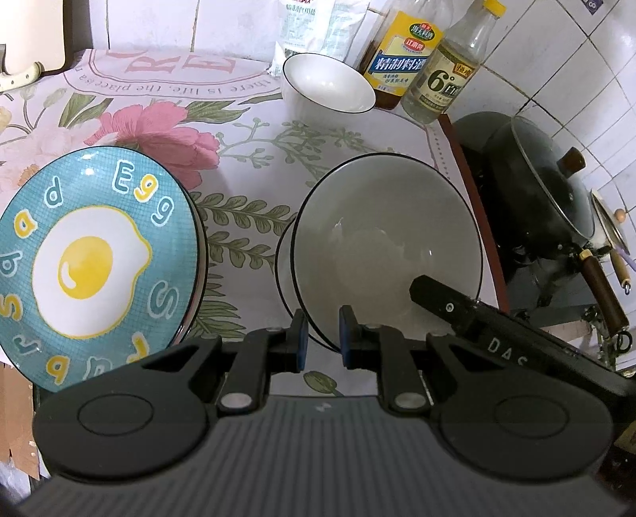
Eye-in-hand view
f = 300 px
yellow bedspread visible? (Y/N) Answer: N
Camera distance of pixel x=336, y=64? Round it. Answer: 34 cm
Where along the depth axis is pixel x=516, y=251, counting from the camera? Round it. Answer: 44 cm
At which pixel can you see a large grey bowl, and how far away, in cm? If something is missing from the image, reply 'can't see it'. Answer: x=387, y=242, 20 cm
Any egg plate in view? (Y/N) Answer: Y
